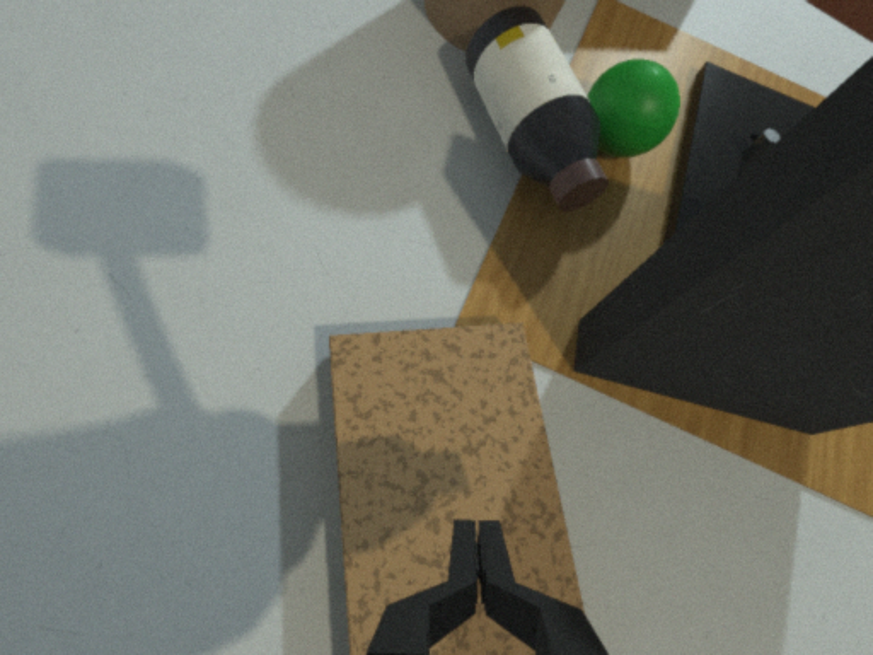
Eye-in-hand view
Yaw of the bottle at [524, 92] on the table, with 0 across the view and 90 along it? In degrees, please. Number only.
70

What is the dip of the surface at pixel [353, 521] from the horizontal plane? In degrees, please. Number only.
0

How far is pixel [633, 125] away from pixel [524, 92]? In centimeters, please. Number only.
6.9

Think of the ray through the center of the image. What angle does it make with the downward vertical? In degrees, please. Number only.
24

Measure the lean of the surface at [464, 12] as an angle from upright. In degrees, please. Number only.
6

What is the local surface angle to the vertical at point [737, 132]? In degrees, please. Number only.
90

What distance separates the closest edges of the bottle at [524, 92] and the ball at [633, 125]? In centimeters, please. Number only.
0.5

